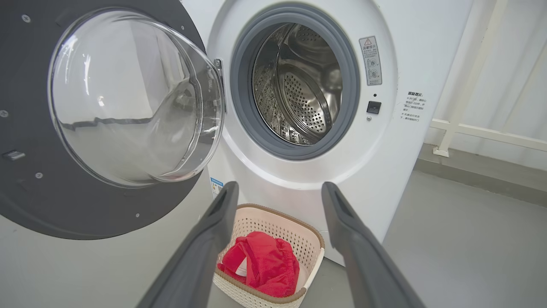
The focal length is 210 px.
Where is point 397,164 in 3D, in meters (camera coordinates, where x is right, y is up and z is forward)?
(0.243, 0.014, 0.407)

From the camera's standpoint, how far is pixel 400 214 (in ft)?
2.750

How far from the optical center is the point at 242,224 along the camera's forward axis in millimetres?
684

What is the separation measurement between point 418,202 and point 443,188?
22.1cm

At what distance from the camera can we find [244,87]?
59.5cm

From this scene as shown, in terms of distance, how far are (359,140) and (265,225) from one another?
0.386m

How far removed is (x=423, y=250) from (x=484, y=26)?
3.517 ft

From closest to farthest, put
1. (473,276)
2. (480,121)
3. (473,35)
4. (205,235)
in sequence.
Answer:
(205,235) → (473,276) → (473,35) → (480,121)

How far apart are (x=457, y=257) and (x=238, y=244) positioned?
2.336ft

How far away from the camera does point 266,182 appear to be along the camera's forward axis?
63.4cm

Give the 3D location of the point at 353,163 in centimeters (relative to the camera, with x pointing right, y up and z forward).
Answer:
(18.1, 1.8, 47.3)

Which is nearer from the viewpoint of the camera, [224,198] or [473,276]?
[224,198]

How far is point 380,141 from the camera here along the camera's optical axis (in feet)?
1.365

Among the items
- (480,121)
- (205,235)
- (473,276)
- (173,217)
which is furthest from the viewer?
(480,121)

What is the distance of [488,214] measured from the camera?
2.752ft

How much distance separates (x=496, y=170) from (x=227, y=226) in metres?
1.475

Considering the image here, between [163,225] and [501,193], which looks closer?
[163,225]

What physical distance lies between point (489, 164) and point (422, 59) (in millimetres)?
1198

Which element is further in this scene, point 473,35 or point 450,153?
point 450,153

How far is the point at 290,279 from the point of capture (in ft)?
1.656

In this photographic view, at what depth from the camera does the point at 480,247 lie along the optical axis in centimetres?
69.9

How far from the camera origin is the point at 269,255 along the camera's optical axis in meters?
0.515

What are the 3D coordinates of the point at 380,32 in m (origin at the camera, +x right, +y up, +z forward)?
(0.182, 0.235, 0.349)
